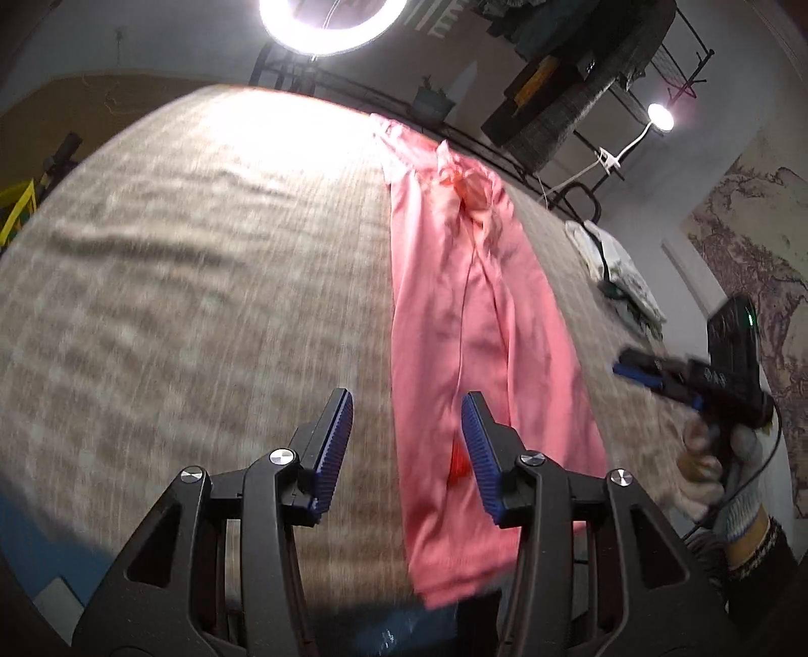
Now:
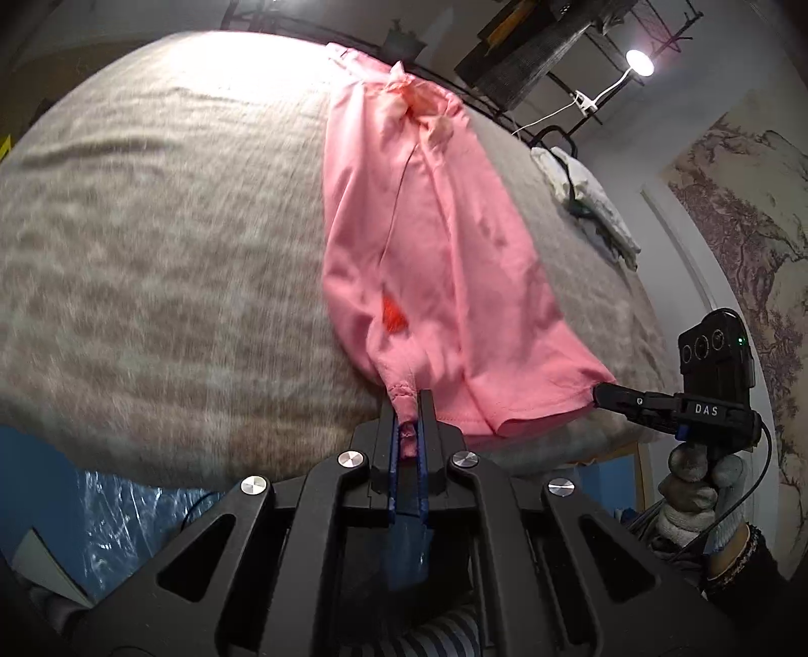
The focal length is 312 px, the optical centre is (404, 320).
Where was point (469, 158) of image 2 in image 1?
[518, 257]
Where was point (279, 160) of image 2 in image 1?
[354, 290]
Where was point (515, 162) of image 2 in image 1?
[555, 247]
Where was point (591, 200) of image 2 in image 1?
[623, 281]
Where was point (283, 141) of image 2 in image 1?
[352, 262]
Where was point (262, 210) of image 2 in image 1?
[350, 359]
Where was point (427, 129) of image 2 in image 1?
[481, 230]
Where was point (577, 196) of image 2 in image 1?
[611, 277]
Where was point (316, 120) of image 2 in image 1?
[379, 228]
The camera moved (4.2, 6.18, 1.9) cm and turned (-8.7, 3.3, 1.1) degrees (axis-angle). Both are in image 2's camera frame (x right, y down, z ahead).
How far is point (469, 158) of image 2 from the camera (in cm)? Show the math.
In image 1: (518, 257)
Lens distortion: too large to triangulate
Depth ≈ 33.9 cm
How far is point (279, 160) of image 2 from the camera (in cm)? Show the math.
In image 1: (354, 290)
Lens distortion: too large to triangulate
Depth ≈ 18.9 cm
